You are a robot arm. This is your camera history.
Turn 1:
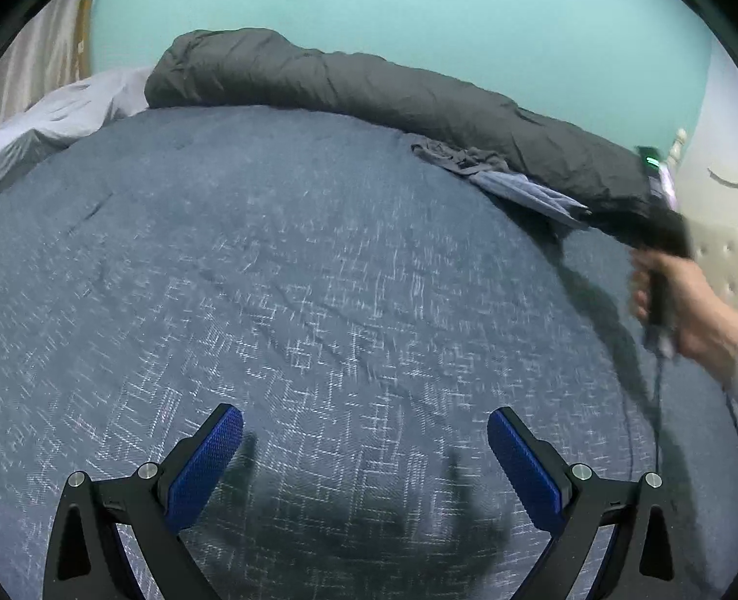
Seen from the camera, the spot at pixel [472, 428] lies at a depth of 0.166m.
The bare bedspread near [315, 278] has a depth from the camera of 0.227m.
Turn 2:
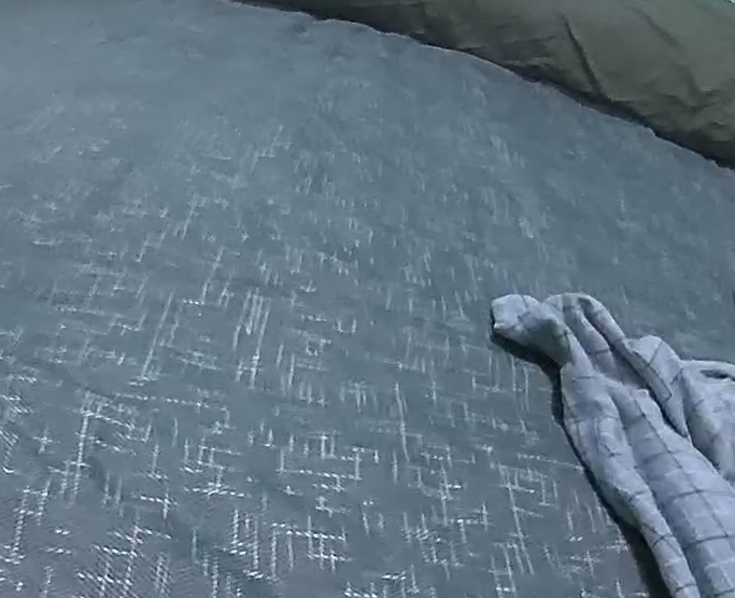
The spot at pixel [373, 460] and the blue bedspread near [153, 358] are 0.083m apart.
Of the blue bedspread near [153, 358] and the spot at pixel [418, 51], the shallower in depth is the blue bedspread near [153, 358].
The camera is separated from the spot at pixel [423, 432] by 0.228m.
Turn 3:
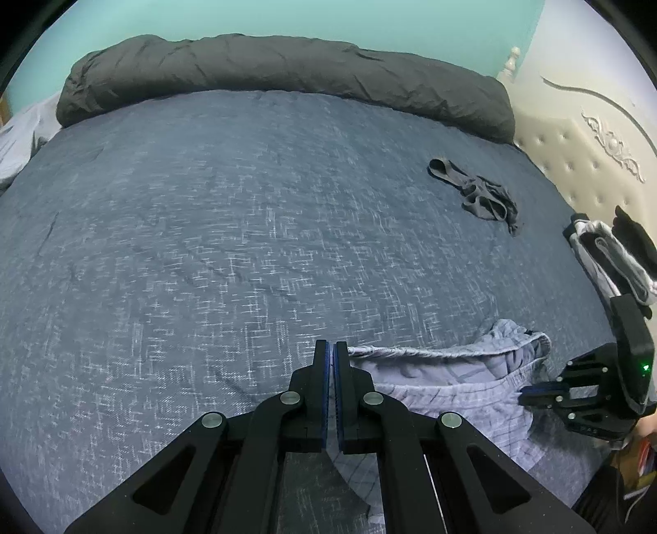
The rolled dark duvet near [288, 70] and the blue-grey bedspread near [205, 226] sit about 0.608m from each other.
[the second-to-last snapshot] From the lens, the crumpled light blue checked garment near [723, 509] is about 0.202m away.
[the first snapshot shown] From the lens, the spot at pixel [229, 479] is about 0.114m away.
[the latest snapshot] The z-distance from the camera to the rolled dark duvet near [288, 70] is 0.539m.
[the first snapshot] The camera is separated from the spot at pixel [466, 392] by 0.184m.
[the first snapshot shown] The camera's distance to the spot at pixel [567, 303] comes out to 0.303m.
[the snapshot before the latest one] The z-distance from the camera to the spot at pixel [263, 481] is 0.191m.
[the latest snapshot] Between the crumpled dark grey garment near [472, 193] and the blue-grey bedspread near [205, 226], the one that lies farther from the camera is the crumpled dark grey garment.
